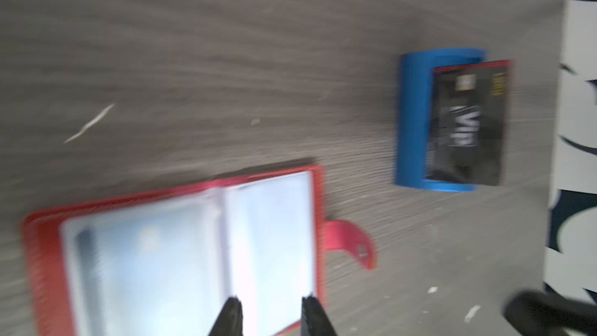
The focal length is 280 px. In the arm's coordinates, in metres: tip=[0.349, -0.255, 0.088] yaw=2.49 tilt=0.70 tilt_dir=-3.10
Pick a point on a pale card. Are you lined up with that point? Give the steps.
Pale card: pixel (140, 277)
Spot straight below the gripper: (202, 260)
Error right in the image ~ -0.030 m
Error up in the image ~ -0.003 m
Image right, in the arm's axes = (cos(yaw), sin(yaw)) = (cos(2.49), sin(2.49)) = (-0.795, 0.606)
Image up, in the arm's axes = (-sin(yaw), cos(yaw)) = (-0.606, -0.795)
Move = error right * image right + error up * image up = -0.030 * (-0.795, 0.606) + (-0.003) * (-0.606, -0.795) = (0.026, -0.016) m
Target = tip + move = (0.349, -0.255) + (0.026, -0.016) = (0.375, -0.271) m
Length of the move = sqrt(0.026**2 + (-0.016)**2) = 0.031 m
Lined up (within 0.02 m)? 0.031 >= 0.02, so no
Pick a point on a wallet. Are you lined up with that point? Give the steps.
Wallet: pixel (45, 263)
Spot straight below the gripper: (202, 260)
Error right in the image ~ -0.066 m
Error up in the image ~ 0.010 m
Image right, in the arm's axes = (cos(yaw), sin(yaw)) = (cos(2.49), sin(2.49)) = (-0.795, 0.606)
Image up, in the arm's axes = (-sin(yaw), cos(yaw)) = (-0.606, -0.795)
Move = error right * image right + error up * image up = -0.066 * (-0.795, 0.606) + 0.010 * (-0.606, -0.795) = (0.046, -0.048) m
Target = tip + move = (0.349, -0.255) + (0.046, -0.048) = (0.395, -0.303) m
Length of the move = sqrt(0.046**2 + (-0.048)**2) = 0.066 m
Lined up (within 0.02 m)? 0.066 >= 0.02, so no
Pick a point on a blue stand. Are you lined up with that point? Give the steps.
Blue stand: pixel (416, 118)
Spot straight below the gripper: (202, 260)
Error right in the image ~ 0.171 m
Error up in the image ~ 0.076 m
Image right, in the arm's axes = (cos(yaw), sin(yaw)) = (cos(2.49), sin(2.49)) = (-0.795, 0.606)
Image up, in the arm's axes = (-sin(yaw), cos(yaw)) = (-0.606, -0.795)
Move = error right * image right + error up * image up = 0.171 * (-0.795, 0.606) + 0.076 * (-0.606, -0.795) = (-0.182, 0.043) m
Target = tip + move = (0.349, -0.255) + (-0.182, 0.043) = (0.167, -0.212) m
Length of the move = sqrt((-0.182)**2 + 0.043**2) = 0.187 m
Lined up (within 0.02 m)? 0.187 >= 0.02, so no
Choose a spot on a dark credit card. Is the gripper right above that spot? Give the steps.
Dark credit card: pixel (467, 123)
Spot straight below the gripper: (202, 260)
Error right in the image ~ 0.192 m
Error up in the image ~ 0.072 m
Image right, in the arm's axes = (cos(yaw), sin(yaw)) = (cos(2.49), sin(2.49)) = (-0.795, 0.606)
Image up, in the arm's axes = (-sin(yaw), cos(yaw)) = (-0.606, -0.795)
Move = error right * image right + error up * image up = 0.192 * (-0.795, 0.606) + 0.072 * (-0.606, -0.795) = (-0.196, 0.059) m
Target = tip + move = (0.349, -0.255) + (-0.196, 0.059) = (0.153, -0.196) m
Length of the move = sqrt((-0.196)**2 + 0.059**2) = 0.205 m
Lined up (within 0.02 m)? 0.205 >= 0.02, so no
